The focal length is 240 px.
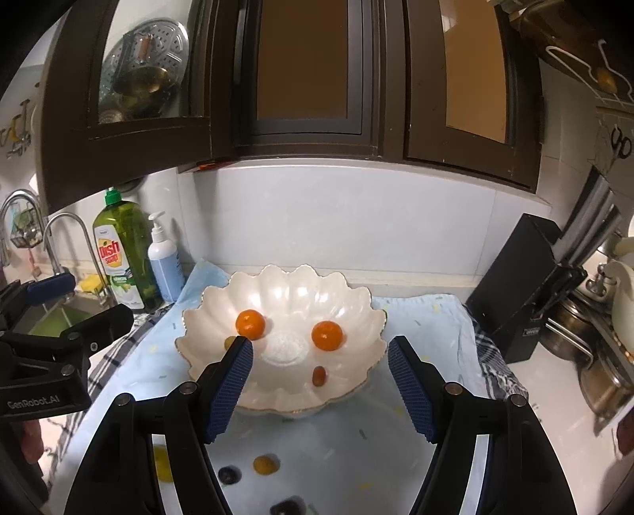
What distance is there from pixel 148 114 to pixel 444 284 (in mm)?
631

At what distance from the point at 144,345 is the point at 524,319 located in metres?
0.604

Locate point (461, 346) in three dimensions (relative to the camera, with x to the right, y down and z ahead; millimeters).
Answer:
(225, 118, 331)

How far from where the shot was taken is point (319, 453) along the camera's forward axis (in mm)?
212

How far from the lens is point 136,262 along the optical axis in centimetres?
35.2

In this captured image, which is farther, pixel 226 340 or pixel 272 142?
pixel 272 142

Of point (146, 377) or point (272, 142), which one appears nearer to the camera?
point (146, 377)

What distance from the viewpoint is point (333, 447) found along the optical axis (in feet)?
0.713

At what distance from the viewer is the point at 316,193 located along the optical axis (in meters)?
0.378

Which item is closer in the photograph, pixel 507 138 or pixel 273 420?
pixel 273 420

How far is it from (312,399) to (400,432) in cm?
11.3

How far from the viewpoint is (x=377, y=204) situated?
38.1cm

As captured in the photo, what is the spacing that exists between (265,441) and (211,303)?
0.742 ft

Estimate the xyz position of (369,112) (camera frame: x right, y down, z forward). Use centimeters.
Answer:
(10.1, -33.2, 42.0)

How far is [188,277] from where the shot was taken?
0.435 metres

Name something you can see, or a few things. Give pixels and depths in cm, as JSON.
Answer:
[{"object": "white scalloped bowl", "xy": [285, 285], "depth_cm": 42.6}, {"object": "small orange-brown fruit", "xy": [264, 464], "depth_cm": 18.4}, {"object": "small reddish-brown fruit", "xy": [319, 375], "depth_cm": 28.8}]

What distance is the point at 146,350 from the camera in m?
0.311

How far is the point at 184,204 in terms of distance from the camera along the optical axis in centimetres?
39.3
